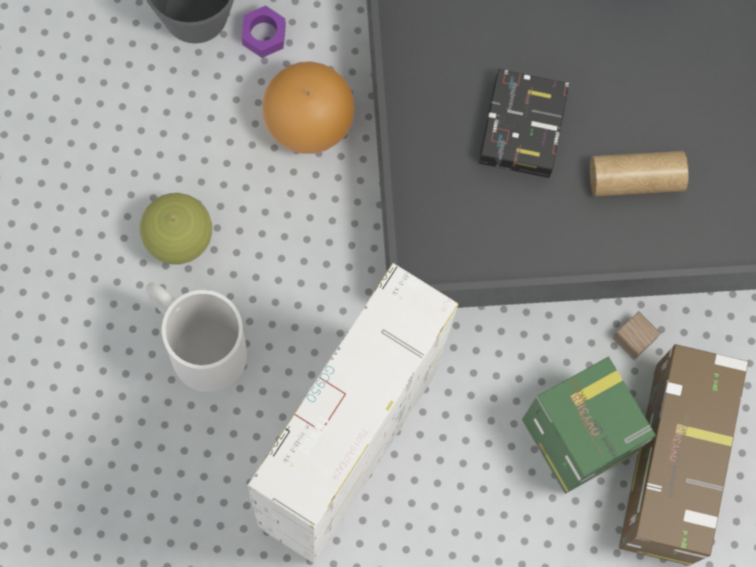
Determine whether the box at pixel (352,413) is located at a distance greater than 7.9 feet from the camera. Answer yes or no.
No.

Estimate how far from the lens the spot at (168,303) is. Round it.
5 feet.

Which sits further from the lens, the spot at (233,14) or the spot at (377,307)?
The spot at (233,14).

If I'm looking through this camera, how far away is the nut at pixel (260,18)? Round it.
6 feet.

Along the viewing direction, how far away is the spot at (567,509)? Round it.
6 feet.

distance camera the spot at (692,474)
Round it.
5 feet.

How far away from the viewer does the spot at (591,231) sit? Round it.
6 feet.

quick q: the spot at (42,340) under 7.7 feet from the cam? Answer yes or no.
Yes.

